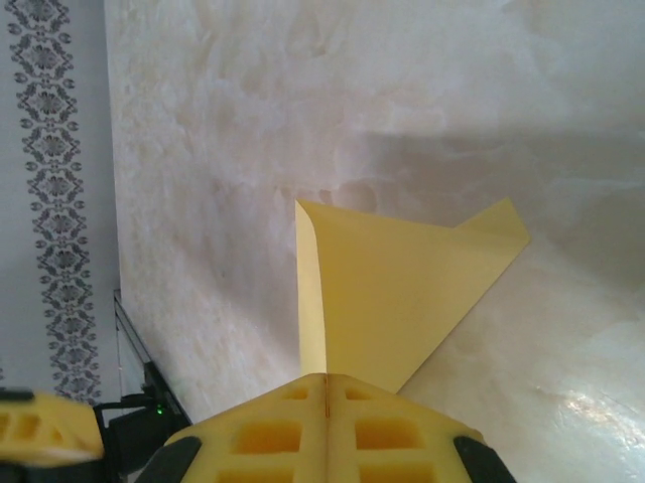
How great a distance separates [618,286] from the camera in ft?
0.346

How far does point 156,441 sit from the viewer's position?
1.387 ft

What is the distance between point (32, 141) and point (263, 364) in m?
0.518

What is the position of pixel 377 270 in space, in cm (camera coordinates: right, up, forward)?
(1.7, -0.8, 12.5)

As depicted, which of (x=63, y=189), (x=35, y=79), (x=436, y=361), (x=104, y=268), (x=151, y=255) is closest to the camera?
(x=436, y=361)

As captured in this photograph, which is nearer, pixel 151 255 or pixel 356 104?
pixel 356 104

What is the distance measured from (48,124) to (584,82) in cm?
66.0

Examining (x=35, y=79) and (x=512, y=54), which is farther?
(x=35, y=79)

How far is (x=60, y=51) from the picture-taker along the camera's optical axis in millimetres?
545

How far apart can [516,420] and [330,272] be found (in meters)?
0.082

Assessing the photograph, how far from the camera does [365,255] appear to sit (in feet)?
0.408

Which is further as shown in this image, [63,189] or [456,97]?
[63,189]

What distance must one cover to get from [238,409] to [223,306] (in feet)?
0.831

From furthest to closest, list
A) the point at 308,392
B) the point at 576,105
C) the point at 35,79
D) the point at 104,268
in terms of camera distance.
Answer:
the point at 104,268
the point at 35,79
the point at 576,105
the point at 308,392

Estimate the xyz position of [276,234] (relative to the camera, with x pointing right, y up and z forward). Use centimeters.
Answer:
(-2.8, 0.7, 24.0)

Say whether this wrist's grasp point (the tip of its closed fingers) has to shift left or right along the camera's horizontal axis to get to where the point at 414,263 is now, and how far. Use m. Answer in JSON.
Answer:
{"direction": "right", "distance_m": 0.029}

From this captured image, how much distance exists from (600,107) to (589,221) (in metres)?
0.031

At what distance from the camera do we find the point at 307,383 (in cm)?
8.4

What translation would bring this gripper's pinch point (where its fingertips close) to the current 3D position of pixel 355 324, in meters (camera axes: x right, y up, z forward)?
(0.010, 0.011, 0.032)

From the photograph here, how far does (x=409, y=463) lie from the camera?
0.190ft

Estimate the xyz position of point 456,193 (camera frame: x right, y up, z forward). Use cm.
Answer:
(4.7, 1.9, 14.1)

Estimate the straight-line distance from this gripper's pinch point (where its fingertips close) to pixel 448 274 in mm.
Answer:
62

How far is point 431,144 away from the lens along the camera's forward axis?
14.7 cm

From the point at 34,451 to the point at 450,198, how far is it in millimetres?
205

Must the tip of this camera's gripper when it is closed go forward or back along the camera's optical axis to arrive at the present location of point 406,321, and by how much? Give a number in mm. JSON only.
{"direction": "forward", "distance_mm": 42}

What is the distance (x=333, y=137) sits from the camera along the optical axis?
190 millimetres

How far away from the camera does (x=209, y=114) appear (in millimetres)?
296
